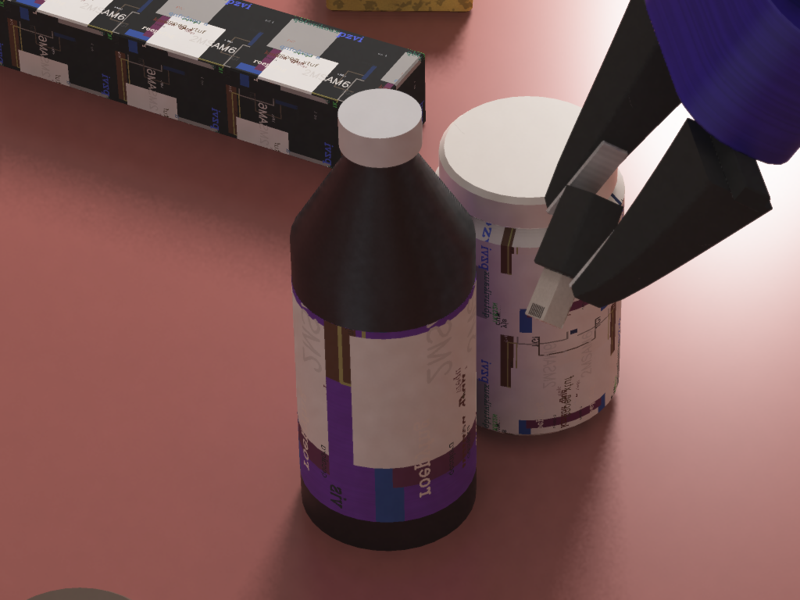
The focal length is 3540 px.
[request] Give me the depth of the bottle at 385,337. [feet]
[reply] 4.2 ft
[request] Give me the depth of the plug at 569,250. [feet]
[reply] 3.4 ft
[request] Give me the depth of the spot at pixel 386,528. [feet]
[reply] 4.4 ft
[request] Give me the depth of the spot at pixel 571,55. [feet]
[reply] 5.2 ft
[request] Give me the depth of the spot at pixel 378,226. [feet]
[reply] 4.2 ft
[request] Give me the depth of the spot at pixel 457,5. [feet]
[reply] 5.3 ft
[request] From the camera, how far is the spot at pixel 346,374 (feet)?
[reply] 4.3 ft
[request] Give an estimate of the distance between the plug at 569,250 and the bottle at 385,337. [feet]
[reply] 0.9 ft
